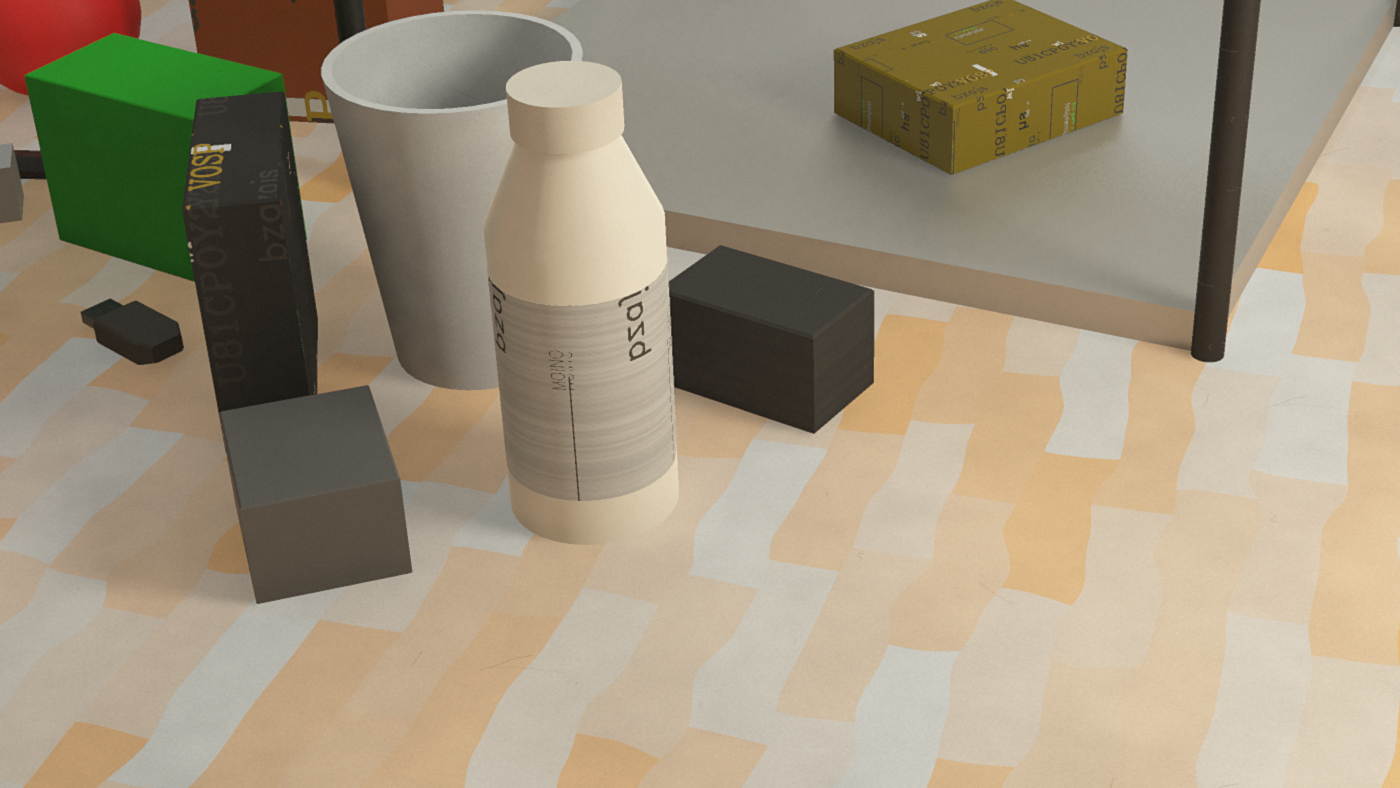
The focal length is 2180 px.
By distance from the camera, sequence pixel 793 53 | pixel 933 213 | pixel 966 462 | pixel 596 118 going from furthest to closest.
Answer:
pixel 793 53 → pixel 933 213 → pixel 966 462 → pixel 596 118

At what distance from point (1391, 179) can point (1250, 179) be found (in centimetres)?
6.4

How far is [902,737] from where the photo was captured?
53.7cm

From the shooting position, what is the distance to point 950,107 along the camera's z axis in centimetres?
75.6

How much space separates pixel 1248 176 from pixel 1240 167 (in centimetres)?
11.6

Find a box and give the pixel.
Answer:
[250, 251]

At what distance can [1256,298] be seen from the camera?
28.18 inches

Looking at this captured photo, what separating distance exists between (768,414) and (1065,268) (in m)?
0.118

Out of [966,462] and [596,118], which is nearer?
[596,118]

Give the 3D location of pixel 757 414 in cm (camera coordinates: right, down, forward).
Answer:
(1.8, 0.6, 66.5)

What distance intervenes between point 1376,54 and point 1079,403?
300 millimetres

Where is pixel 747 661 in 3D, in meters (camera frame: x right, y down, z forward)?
(0.012, 0.069, 0.564)

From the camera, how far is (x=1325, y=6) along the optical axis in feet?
2.918

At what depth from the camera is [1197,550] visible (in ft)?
1.963

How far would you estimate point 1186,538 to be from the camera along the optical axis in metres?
0.603

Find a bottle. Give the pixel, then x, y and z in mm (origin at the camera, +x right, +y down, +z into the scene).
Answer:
(580, 314), at (-31, -21, 572)

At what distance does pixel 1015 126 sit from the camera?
2.548 ft

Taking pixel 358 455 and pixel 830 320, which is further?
pixel 830 320

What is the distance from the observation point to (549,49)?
2.223 ft
